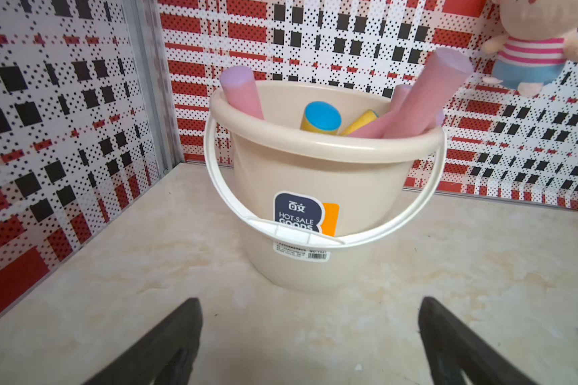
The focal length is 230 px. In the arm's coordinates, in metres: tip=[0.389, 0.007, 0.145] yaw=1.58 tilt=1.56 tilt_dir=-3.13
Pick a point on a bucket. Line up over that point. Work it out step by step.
Bucket: at (319, 185)
Where the gripper would land: below the picture
Error right in the picture ~ 0.006 m
Error up in the picture ~ 0.077 m
Picture right, in the arm's axes = (cos(yaw), sin(yaw)) = (cos(1.58), sin(1.58)) = (-0.009, 1.000)
Picture up, in the arm's axes = (-sin(yaw), cos(yaw)) = (-1.000, -0.009)
Move = error right * picture right + error up * picture up = 0.006 * (-0.009, 1.000) + 0.077 * (-1.000, -0.009) = (-0.077, 0.005) m
Goal = tip + move = (0.389, 0.007) + (-0.077, 0.005) = (0.312, 0.012) m
Distance to move = sqrt((-0.077)**2 + 0.005**2) = 0.077 m
Lined up already (within 0.02 m)? 0.077 >= 0.02, so no
